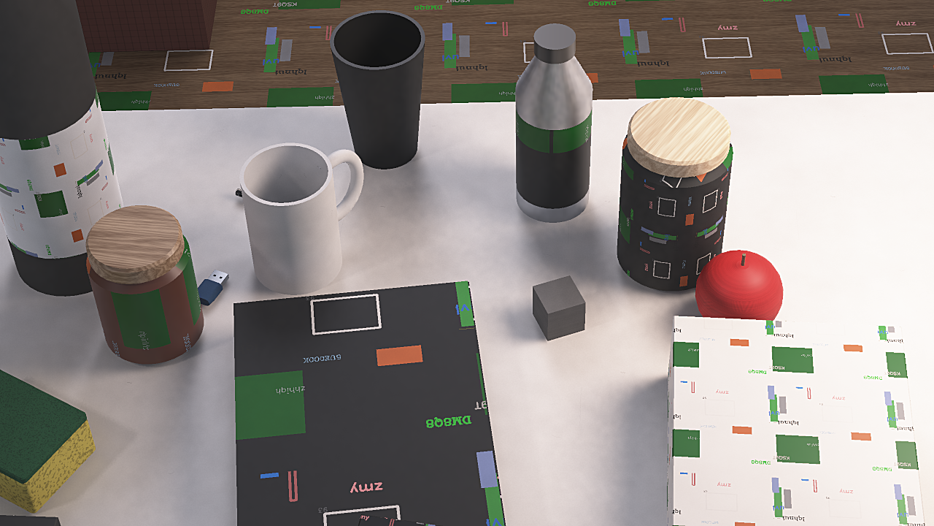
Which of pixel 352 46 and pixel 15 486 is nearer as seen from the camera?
pixel 15 486

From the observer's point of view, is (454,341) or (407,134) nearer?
(454,341)

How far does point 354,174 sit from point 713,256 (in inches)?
10.79

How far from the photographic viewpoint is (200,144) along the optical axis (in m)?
1.385

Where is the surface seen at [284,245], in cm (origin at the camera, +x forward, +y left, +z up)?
(122.7, 13.1, 1.3)

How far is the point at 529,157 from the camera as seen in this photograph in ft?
4.174

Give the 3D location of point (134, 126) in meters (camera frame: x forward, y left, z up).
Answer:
(1.403, 0.273, 0.113)

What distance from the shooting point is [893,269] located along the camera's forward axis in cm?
126.7

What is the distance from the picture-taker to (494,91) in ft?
7.989

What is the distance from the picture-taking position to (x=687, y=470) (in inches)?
41.91

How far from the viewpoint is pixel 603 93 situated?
95.55 inches

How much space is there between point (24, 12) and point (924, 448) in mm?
662

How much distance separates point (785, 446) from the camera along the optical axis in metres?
1.076

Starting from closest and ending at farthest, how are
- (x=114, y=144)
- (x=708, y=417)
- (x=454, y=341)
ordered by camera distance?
(x=708, y=417)
(x=454, y=341)
(x=114, y=144)

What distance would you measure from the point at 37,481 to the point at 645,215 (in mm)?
452

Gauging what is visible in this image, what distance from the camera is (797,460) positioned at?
3.504 ft

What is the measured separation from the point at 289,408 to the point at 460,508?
0.143 m

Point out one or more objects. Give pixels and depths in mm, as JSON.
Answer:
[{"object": "USB stick", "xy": [211, 287], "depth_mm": 1262}, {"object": "cup", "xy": [382, 89], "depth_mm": 1289}]
